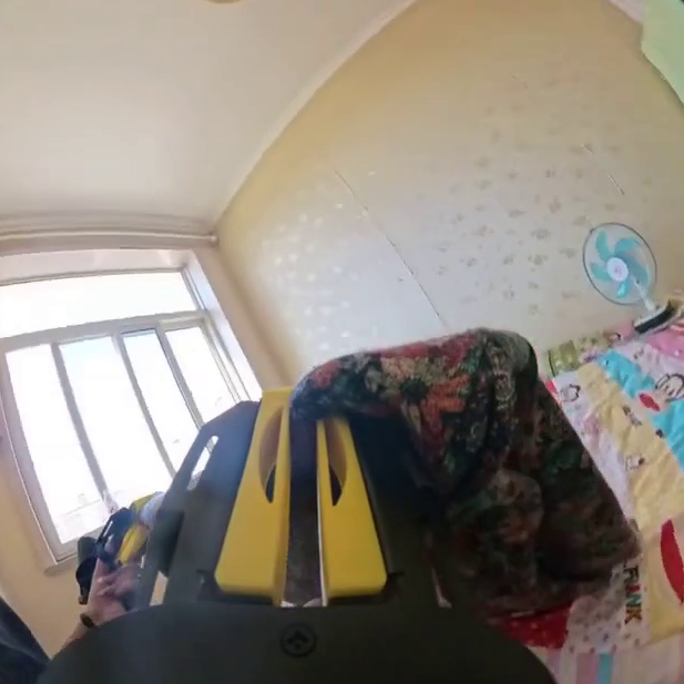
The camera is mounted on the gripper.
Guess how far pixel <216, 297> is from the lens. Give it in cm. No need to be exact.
It's 271 cm away.
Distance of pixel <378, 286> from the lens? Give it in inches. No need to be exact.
The depth is 86 in.
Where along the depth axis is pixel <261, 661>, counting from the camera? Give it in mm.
Looks like 31 mm.
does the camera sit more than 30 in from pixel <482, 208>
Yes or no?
yes
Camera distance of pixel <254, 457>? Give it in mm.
Roughly 80 mm from the viewpoint.
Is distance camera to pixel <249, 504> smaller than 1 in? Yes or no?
no
